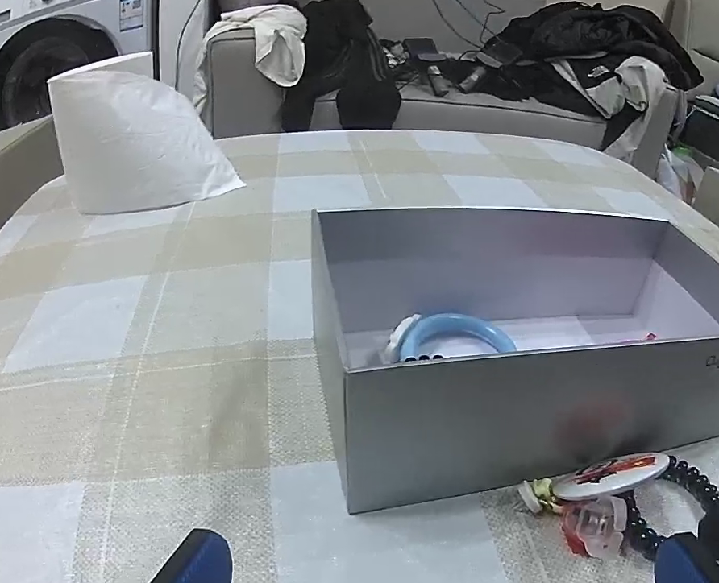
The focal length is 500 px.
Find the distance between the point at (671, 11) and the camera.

Approximately 1.689 m.

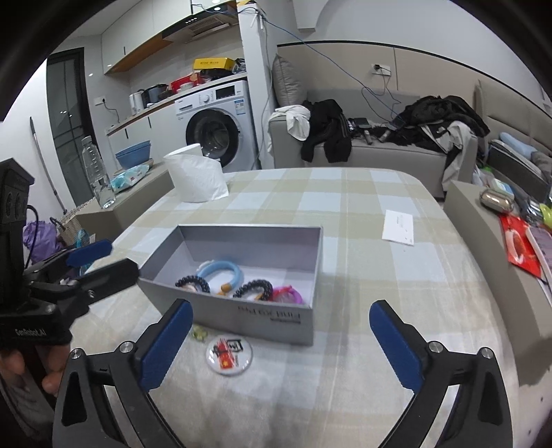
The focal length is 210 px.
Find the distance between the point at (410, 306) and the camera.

Approximately 0.185 m.

